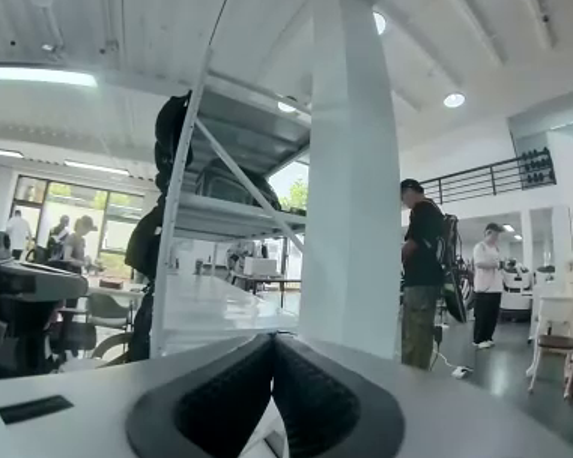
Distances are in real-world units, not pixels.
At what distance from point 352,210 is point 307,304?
32.4cm

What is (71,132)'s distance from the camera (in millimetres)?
2473

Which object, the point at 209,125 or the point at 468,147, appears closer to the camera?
the point at 209,125

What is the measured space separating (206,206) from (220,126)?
1.570 ft

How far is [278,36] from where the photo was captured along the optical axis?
133.7 cm

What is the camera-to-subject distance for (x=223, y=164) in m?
0.883

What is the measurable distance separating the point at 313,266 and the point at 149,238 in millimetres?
497

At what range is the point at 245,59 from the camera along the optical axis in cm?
155.5

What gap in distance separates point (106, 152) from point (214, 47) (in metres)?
2.789

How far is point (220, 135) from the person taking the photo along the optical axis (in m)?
1.025

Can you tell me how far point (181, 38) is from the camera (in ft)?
4.284

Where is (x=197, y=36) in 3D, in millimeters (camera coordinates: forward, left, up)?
(1308, 662, 1454)

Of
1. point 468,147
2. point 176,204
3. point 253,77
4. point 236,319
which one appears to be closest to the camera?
point 176,204

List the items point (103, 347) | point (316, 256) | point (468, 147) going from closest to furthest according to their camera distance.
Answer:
point (316, 256)
point (103, 347)
point (468, 147)

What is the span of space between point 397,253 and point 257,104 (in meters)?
0.739

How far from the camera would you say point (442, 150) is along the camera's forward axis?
17.710 feet

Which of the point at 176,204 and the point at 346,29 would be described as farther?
the point at 346,29

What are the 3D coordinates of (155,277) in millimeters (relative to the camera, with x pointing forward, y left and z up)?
(563, 358, -136)

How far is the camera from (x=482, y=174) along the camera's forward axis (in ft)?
15.092

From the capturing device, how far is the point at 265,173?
1.437m

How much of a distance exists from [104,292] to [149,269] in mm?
1917

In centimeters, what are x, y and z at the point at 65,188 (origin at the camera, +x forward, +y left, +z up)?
(342.4, 451.1, 78.0)

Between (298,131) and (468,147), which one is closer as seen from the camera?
(298,131)
